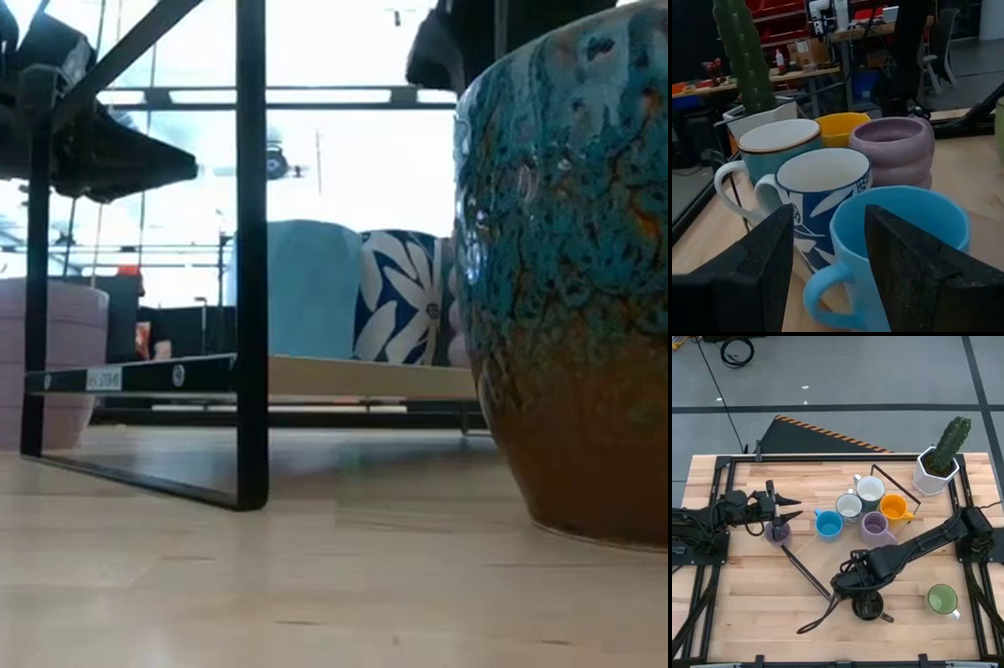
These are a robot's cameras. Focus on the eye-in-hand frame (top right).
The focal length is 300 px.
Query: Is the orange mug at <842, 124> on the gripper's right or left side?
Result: Right
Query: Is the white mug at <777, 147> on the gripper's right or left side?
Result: Left
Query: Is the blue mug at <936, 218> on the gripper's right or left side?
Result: Right
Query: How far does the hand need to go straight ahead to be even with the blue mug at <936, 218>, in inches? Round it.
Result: Around 3 inches
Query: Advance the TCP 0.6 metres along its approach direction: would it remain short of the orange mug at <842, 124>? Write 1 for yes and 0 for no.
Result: 0
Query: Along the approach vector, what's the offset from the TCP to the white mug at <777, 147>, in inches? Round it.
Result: Around 7 inches
